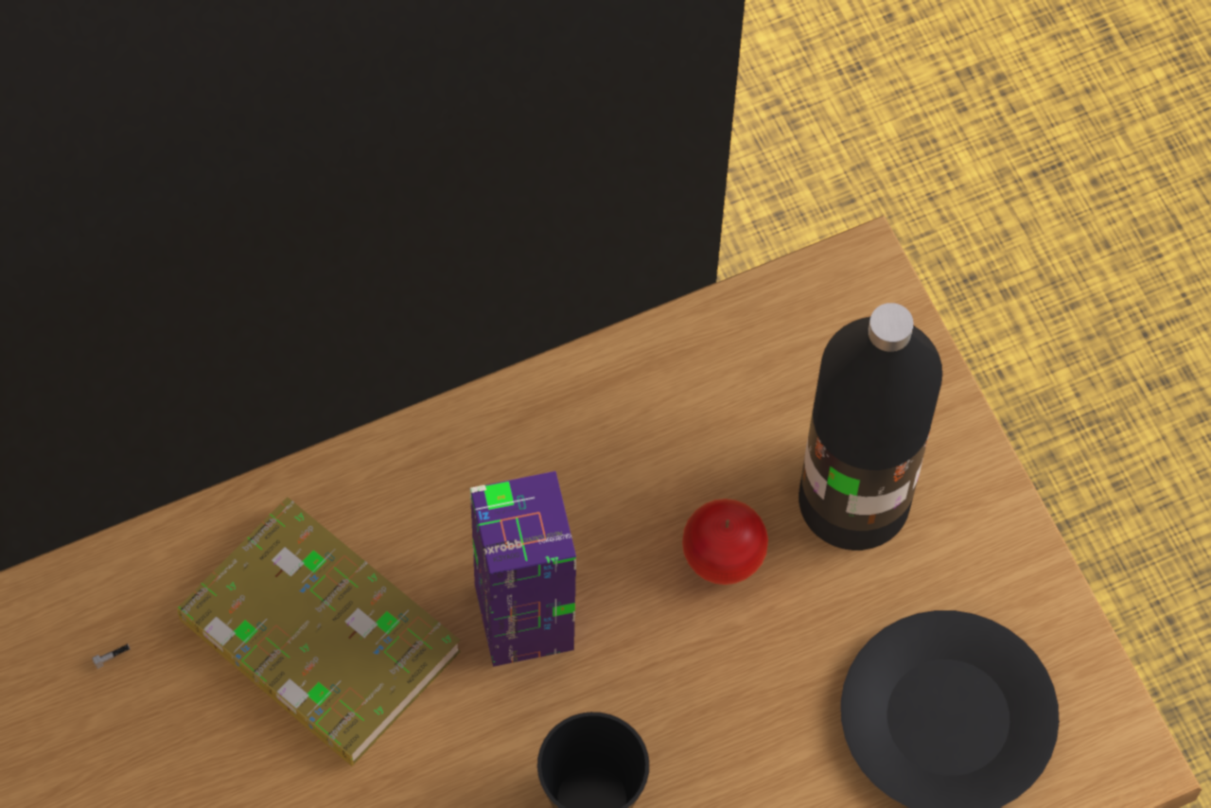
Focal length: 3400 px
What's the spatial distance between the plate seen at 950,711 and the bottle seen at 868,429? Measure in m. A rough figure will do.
It's about 0.3 m.

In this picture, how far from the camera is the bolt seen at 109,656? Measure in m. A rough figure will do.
Looks like 2.6 m.

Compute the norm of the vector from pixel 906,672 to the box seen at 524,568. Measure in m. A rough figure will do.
Best guess: 0.3 m.

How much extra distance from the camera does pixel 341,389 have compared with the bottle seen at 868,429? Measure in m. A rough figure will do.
Roughly 0.8 m farther from the camera.

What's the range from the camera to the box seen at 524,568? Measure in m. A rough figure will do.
2.4 m.

